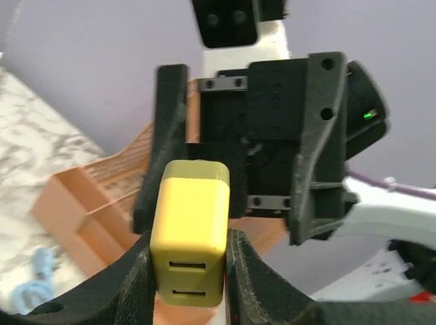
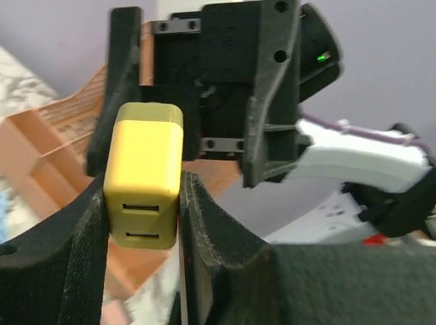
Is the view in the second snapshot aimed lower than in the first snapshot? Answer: yes
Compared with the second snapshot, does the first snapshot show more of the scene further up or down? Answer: up
